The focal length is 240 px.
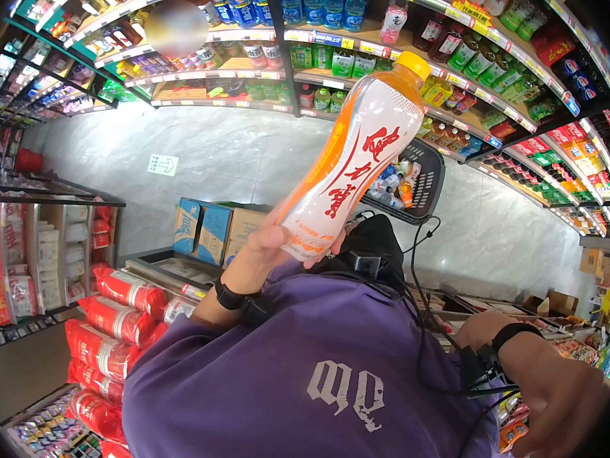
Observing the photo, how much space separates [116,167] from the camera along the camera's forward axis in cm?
137.1

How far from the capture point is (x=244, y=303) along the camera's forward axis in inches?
13.56

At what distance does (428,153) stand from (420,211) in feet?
0.959

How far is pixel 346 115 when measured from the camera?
0.170 metres

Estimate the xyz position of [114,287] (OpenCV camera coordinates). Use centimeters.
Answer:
(-53.7, 16.9, 48.6)

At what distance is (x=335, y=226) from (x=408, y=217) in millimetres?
887

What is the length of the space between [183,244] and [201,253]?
8.4 centimetres

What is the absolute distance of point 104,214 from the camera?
117.7 centimetres

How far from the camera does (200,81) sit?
1192mm

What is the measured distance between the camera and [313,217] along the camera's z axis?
210 mm

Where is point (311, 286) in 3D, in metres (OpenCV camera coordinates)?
(0.010, 0.092, 0.373)

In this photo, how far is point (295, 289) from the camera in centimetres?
37.5

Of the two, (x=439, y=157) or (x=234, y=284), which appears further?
(x=439, y=157)

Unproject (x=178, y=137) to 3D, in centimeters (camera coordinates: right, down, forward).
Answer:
(-83.1, -60.6, 130.8)

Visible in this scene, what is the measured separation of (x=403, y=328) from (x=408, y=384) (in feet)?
0.357

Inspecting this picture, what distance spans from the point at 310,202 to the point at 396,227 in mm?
1390

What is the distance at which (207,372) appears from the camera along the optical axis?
0.199 meters

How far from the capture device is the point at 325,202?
8.02 inches

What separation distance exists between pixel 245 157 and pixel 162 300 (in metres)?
1.064
